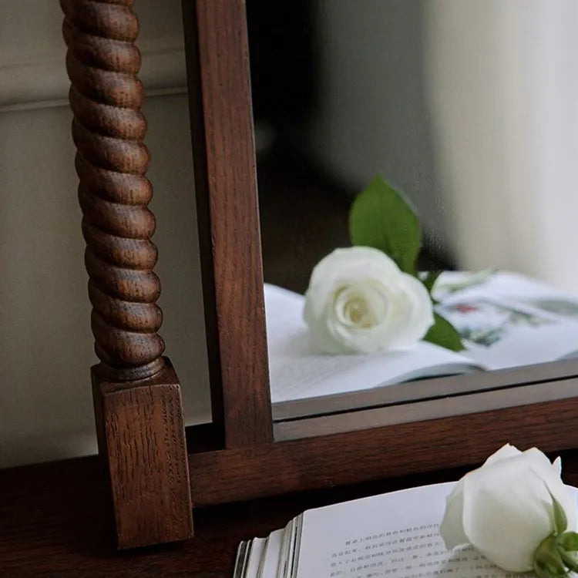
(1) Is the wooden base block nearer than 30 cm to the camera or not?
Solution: no
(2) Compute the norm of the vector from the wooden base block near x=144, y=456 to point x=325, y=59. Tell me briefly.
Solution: Best guess: 20.5 cm.
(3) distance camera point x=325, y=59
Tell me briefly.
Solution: Looks like 72.2 cm.
